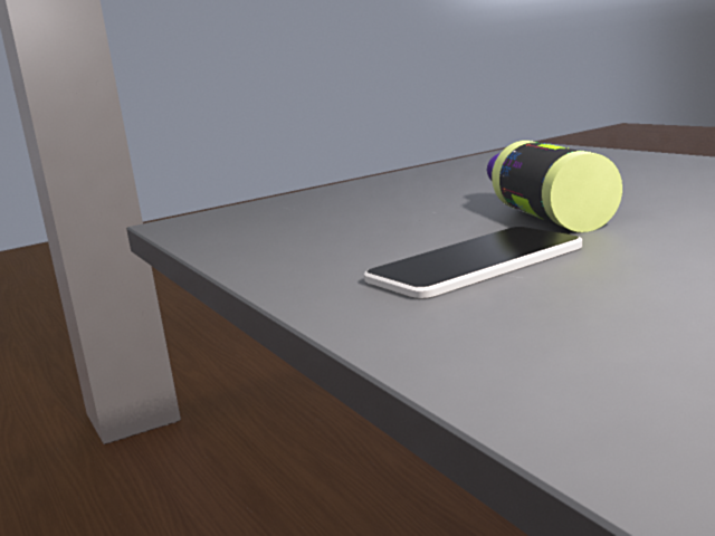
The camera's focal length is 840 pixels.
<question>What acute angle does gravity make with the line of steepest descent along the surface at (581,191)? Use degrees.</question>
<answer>0</answer>
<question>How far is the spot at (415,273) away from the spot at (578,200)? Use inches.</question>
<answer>6.4</answer>
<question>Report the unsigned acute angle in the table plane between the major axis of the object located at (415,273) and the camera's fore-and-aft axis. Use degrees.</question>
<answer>59</answer>
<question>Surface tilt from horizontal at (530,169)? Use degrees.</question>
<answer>55</answer>
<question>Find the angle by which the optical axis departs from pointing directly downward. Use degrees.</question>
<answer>75</answer>
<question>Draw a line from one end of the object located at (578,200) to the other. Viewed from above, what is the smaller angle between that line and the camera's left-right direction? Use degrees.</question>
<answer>75</answer>
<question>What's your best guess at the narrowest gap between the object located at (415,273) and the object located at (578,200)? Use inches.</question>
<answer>0.5</answer>
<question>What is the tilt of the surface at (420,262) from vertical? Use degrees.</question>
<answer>90</answer>
